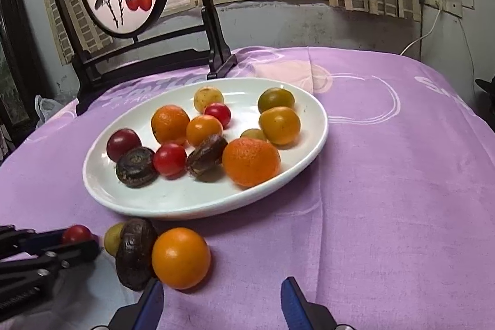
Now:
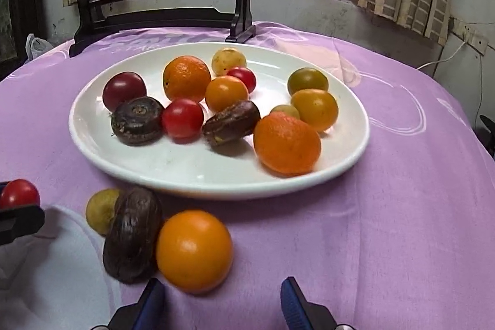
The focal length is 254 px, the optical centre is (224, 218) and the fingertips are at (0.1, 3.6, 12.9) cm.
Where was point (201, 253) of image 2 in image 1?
[180, 257]
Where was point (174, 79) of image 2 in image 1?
[159, 128]
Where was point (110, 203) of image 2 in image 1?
[119, 233]
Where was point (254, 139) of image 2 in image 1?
[223, 164]
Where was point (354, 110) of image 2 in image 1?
[317, 115]
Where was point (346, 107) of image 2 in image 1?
[312, 114]
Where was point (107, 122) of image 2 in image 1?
[113, 172]
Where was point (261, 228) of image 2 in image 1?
[238, 234]
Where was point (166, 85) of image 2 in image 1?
[154, 133]
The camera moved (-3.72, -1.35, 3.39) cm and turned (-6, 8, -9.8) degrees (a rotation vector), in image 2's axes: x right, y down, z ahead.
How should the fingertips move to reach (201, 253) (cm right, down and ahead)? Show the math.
Match in image 1: (180, 257)
Lens distortion: small
Without the rotation = (180, 257) rotated by (6, -8, 9.8) degrees = (139, 220)
Shift in x = 139 − 201 = -62 px
Pixels from centre = 139 − 224 = -85 px
Depth = (focal length × move right − pixels from centre × move ahead) ÷ shift = (254 × (-3.72) − (-85) × 3.39) ÷ (-62) = (-944.88 − (-288.15)) ÷ (-62) = -656.73 ÷ (-62) = 10.6 cm
Right of the camera = (x − centre x) × depth ÷ focal length = (201 − 224) × 10.6 ÷ 254 = -1.0 cm
Down from the camera = (y − centre y) × depth ÷ focal length = (253 − 218) × 10.6 ÷ 254 = 1.5 cm
From the fingertips = (right, down, depth) − fingertips = (-1.0, 1.5, 10.6) − (0.1, 3.6, 12.9) = (-1.1, -2.1, -2.3) cm
Between the fingers? no
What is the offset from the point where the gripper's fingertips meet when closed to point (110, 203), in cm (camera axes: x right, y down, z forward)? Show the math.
Match in image 1: (119, 233)
Lens distortion: small
Without the rotation = (119, 233) rotated by (6, -8, 9.8) degrees = (76, 184)
Shift in x = 76 − 110 = -34 px
Pixels from centre = 76 − 224 = -148 px
Depth = (focal length × move right − pixels from centre × move ahead) ÷ shift = (254 × (-3.72) − (-148) × 3.39) ÷ (-34) = (-944.88 − (-501.72)) ÷ (-34) = -443.16 ÷ (-34) = 13.0 cm
Right of the camera ≈ -6.2 cm
Down from the camera ≈ -0.9 cm
From the fingertips = (right, down, depth) − fingertips = (-6.2, -0.9, 13.0) − (0.1, 3.6, 12.9) = (-6.3, -4.5, 0.1) cm
Between the fingers? no
